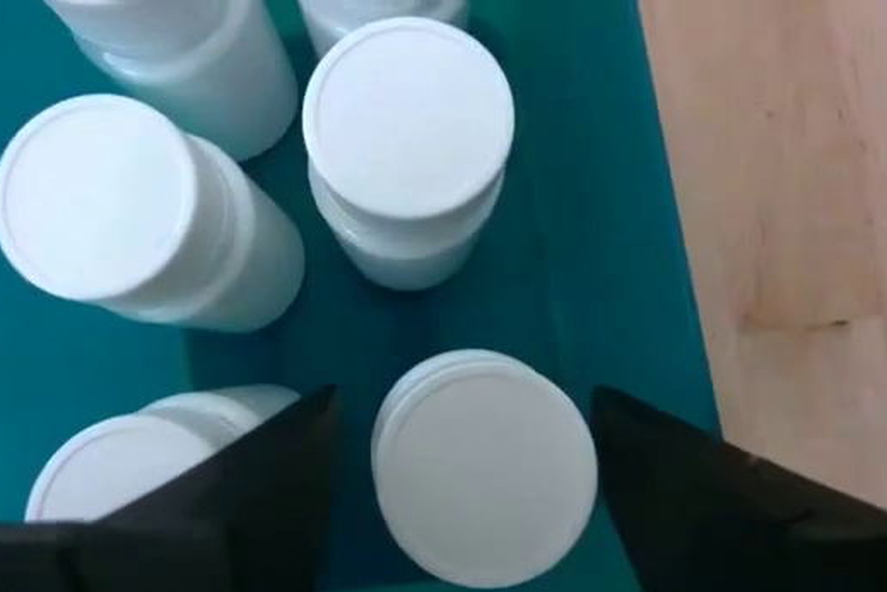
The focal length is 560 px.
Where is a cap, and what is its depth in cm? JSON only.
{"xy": [409, 103], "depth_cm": 9.2}
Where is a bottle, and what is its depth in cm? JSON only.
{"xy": [193, 53], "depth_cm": 11.2}
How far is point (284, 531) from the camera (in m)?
0.073
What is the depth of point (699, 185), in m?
0.162
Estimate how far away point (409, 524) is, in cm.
8.2
